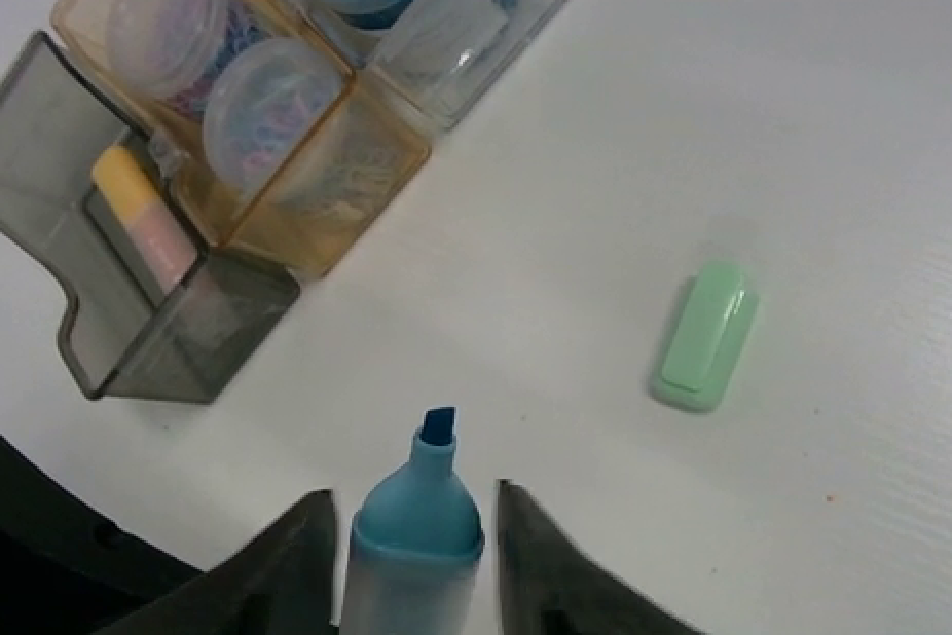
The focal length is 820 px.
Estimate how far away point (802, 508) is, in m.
0.251
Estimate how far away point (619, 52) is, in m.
0.295
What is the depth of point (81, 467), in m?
0.402
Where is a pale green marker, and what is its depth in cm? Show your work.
Pixel: (693, 375)
Opposite edges: (680, 406), (739, 266)
Size in the image = √((739 - 680)² + (406 - 266)²) = 152 px
True size ≈ 4.7 cm
Depth = focal length × true size / size in the image = 820 × 4.7 / 152 = 25.4 cm
